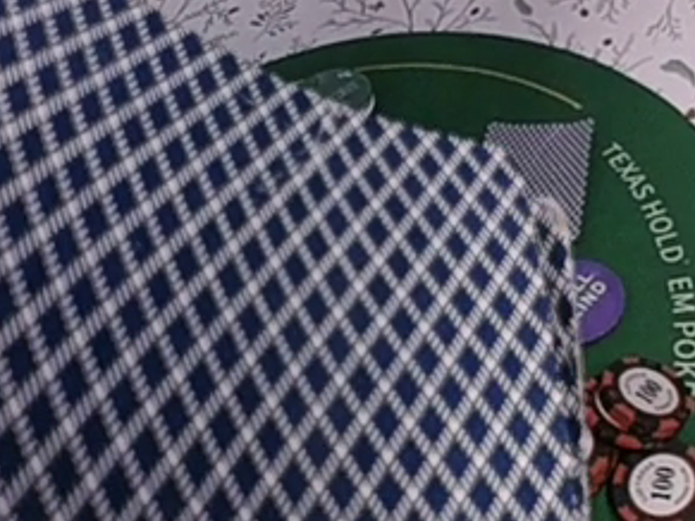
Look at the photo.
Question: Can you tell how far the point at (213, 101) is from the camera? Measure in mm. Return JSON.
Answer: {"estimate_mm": 67}

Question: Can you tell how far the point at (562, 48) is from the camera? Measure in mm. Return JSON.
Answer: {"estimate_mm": 478}

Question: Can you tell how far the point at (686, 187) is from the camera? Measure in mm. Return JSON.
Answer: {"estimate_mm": 382}

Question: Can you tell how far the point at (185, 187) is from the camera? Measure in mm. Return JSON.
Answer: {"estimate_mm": 61}

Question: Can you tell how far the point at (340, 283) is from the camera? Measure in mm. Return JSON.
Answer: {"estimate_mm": 66}

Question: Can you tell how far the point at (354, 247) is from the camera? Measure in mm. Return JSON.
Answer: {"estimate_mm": 68}

